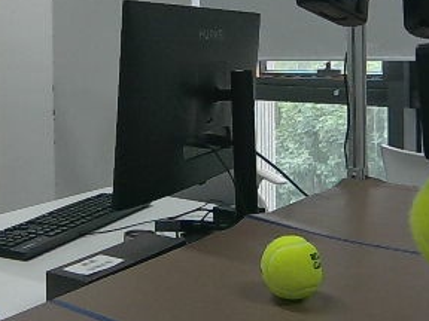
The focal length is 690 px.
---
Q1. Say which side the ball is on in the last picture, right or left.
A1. Right.

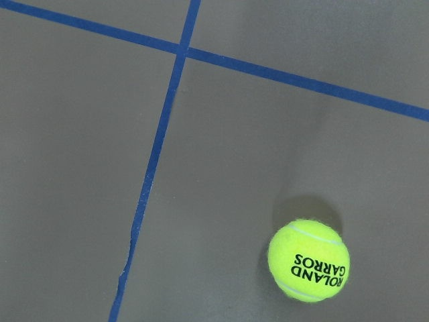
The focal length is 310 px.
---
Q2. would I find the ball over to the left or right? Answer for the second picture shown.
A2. Right.

